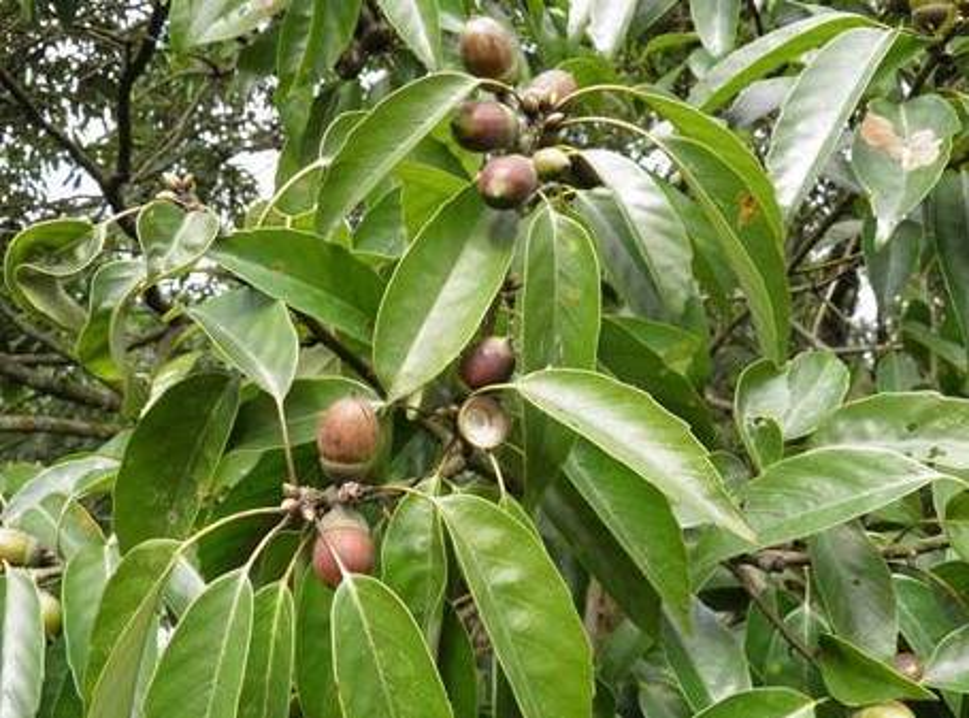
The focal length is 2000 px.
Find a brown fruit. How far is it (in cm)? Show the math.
Location: (348, 437)
Edges: (343, 476), (354, 397)
Size in pixels = √((354 - 343)² + (476 - 397)²) = 80 px
True size ≈ 2.1 cm
Depth = focal length × true size / size in pixels = 2000 × 2.1 / 80 = 52.5 cm
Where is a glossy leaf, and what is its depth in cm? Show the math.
Location: (556, 327)
Edges: (537, 495), (565, 218)
Size in pixels = √((565 - 537)² + (495 - 218)²) = 278 px
True size ≈ 7.6 cm
Depth = focal length × true size / size in pixels = 2000 × 7.6 / 278 = 54.7 cm
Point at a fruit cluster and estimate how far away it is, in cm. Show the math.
Location: (512, 118)
Edges: (488, 18), (529, 197)
Size in pixels = √((529 - 488)² + (197 - 18)²) = 184 px
True size ≈ 5.2 cm
Depth = focal length × true size / size in pixels = 2000 × 5.2 / 184 = 56.5 cm
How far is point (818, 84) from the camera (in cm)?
62.5
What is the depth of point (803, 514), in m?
0.562
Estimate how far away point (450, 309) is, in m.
0.549
